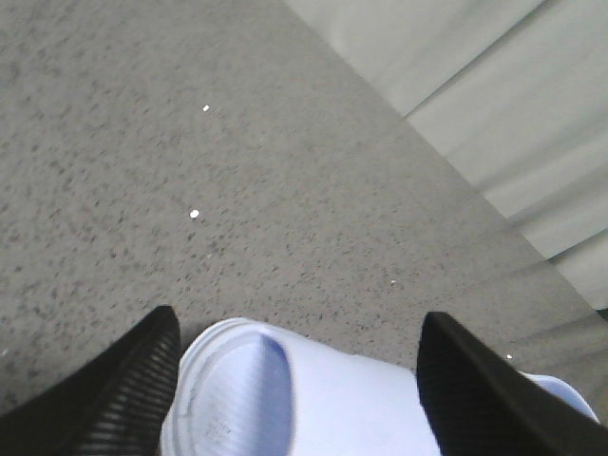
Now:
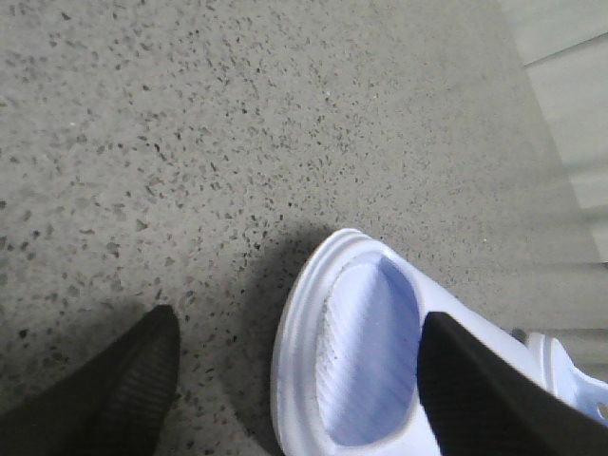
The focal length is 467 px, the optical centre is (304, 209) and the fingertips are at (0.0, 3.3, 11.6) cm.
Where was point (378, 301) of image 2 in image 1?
[272, 371]
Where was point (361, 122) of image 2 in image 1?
[234, 224]
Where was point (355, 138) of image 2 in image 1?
[231, 239]
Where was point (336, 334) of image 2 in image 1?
[226, 411]
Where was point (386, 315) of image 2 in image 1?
[284, 381]
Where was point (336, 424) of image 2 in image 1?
out of view
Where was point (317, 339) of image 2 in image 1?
[193, 422]
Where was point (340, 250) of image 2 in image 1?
[207, 343]
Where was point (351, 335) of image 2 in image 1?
[245, 408]
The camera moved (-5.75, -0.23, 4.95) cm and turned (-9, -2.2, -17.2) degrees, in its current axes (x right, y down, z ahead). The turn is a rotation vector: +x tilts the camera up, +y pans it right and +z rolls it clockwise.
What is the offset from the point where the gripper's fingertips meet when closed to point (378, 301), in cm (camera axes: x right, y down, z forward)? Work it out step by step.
Same point in image 1: (272, 371)
Lens distortion: small
Corrected for the turn = (272, 371) rotated by (9, 2.2, 17.2) degrees = (257, 280)
Parallax in x = 257 - 378 = -121 px
Pixels from centre = 257 - 304 = -47 px
Depth = (focal length * move right - pixels from centre * move ahead) / parallax = (467 * (-5.75) - (-47) * 4.95) / (-121) = (-2685.25 - (-232.65)) / (-121) = -2452.6 / (-121) = 20.3 cm
Right of the camera = (x - centre x) * depth / focal length = (378 - 304) * 20.3 / 467 = 3.2 cm
Down from the camera = (y - centre y) * depth / focal length = (301 - 209) * 20.3 / 467 = 4.0 cm
Offset = (right, down, depth) - fingertips = (3.2, 4.0, 20.3) - (0.0, 3.3, 11.6) = (3.2, 0.7, 8.7) cm
Is that point where the fingertips would close? no
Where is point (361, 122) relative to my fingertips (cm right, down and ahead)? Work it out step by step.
Same point in image 1: (234, 224)
Lens distortion: small
Corrected for the turn = (234, 224) rotated by (9, 2.2, 17.2) degrees = (261, 133)
Parallax in x = 261 - 361 = -100 px
Pixels from centre = 261 - 304 = -43 px
Depth = (focal length * move right - pixels from centre * move ahead) / parallax = (467 * (-5.75) - (-43) * 4.95) / (-100) = (-2685.25 - (-212.85)) / (-100) = -2472.4 / (-100) = 24.7 cm
Right of the camera = (x - centre x) * depth / focal length = (361 - 304) * 24.7 / 467 = 3.0 cm
Down from the camera = (y - centre y) * depth / focal length = (122 - 209) * 24.7 / 467 = -4.6 cm
Offset = (right, down, depth) - fingertips = (3.0, -4.6, 24.7) - (0.0, 3.3, 11.6) = (3.0, -7.9, 13.1) cm
Is that point where the fingertips would close? no
